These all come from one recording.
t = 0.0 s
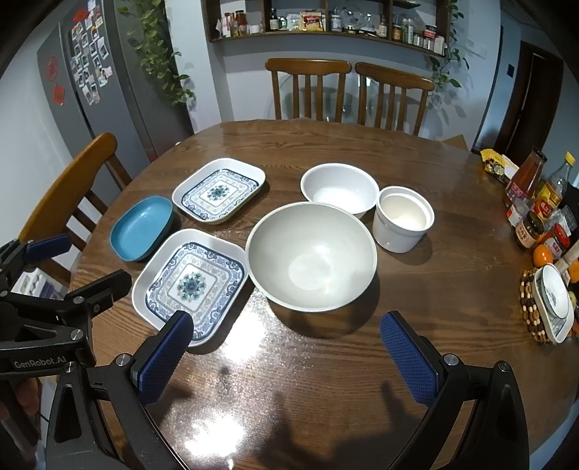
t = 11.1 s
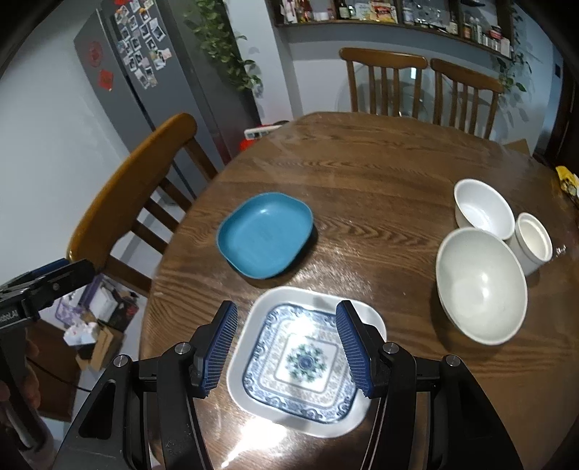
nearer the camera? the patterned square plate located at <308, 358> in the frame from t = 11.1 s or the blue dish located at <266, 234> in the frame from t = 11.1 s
The patterned square plate is nearer.
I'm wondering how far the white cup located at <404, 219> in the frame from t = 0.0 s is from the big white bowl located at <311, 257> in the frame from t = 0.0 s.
Roughly 147 millimetres.
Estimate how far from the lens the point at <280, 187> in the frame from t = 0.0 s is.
Around 382 millimetres.
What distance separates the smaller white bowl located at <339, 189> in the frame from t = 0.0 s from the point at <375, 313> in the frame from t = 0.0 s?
About 204 millimetres apart.
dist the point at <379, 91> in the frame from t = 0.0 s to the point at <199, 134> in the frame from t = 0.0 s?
Just about 949 millimetres.
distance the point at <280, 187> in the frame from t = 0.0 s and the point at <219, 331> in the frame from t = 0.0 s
Somewhere around 257 millimetres.
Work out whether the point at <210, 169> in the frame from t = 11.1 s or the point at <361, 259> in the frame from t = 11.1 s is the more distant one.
That's the point at <210, 169> in the frame from t = 11.1 s.
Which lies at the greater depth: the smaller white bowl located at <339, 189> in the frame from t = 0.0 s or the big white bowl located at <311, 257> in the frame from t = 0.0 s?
It would be the smaller white bowl.
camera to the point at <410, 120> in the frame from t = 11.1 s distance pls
I'd estimate 452 millimetres.
